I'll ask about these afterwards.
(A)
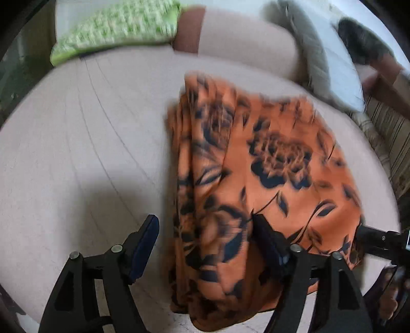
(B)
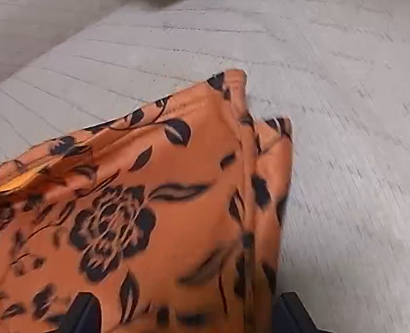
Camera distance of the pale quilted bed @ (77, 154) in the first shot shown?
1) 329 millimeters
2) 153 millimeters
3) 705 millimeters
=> 2)
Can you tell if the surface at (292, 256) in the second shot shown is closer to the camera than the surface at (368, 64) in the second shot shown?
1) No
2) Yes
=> 2)
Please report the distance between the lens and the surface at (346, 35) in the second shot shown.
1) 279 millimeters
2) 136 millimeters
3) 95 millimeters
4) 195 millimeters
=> 1)
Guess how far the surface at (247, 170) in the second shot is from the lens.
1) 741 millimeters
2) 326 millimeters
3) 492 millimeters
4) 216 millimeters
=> 4)
